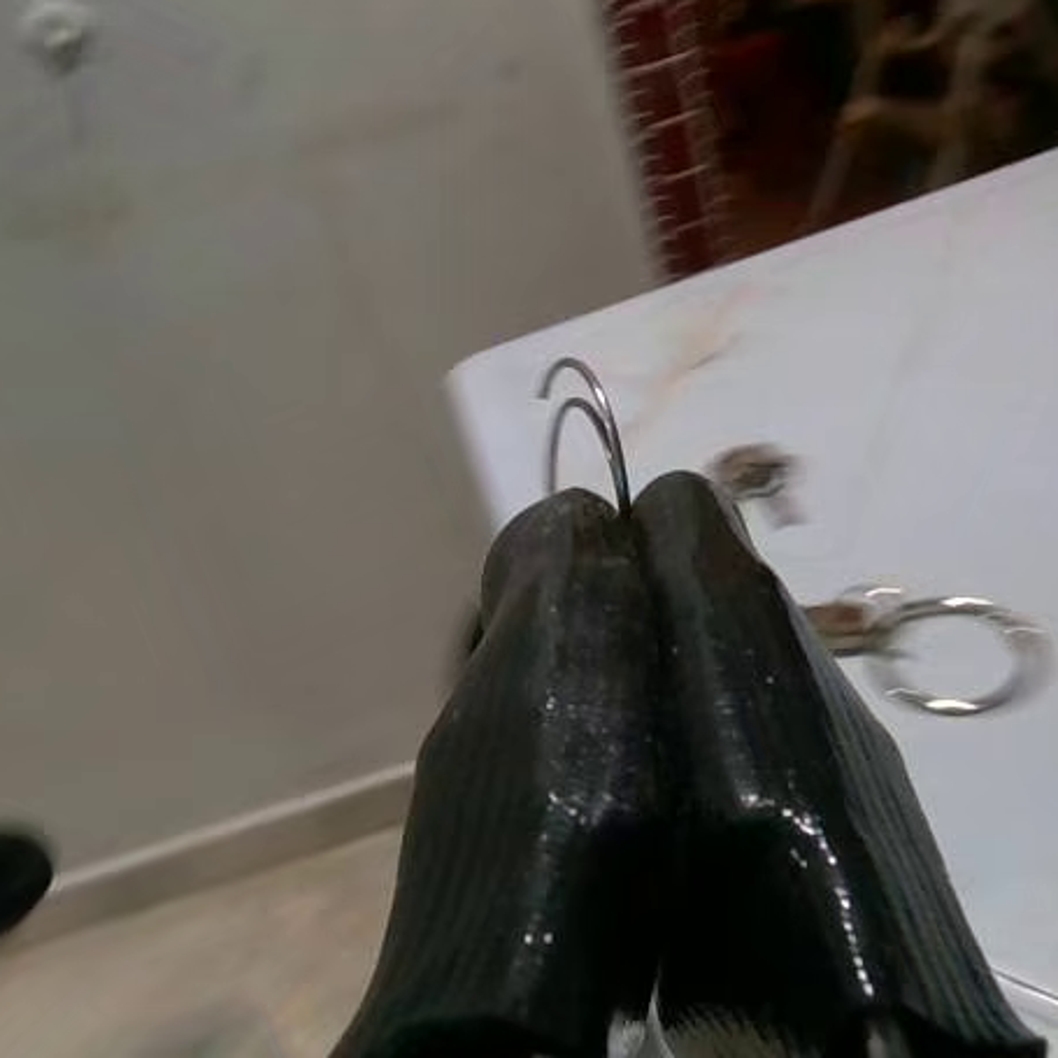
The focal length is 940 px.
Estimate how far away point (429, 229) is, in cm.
90.5
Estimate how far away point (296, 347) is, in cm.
93.5
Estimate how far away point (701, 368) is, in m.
0.459
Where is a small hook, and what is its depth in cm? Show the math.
Position in the image: (56, 29)
Opposite edges: (33, 55), (85, 2)
Span in the image = √((85 − 33)² + (55 − 2)²) = 74 px
True span ≈ 6.6 cm
Depth = focal length × true span ÷ span in the image = 940 × 6.6 ÷ 74 = 83.8 cm
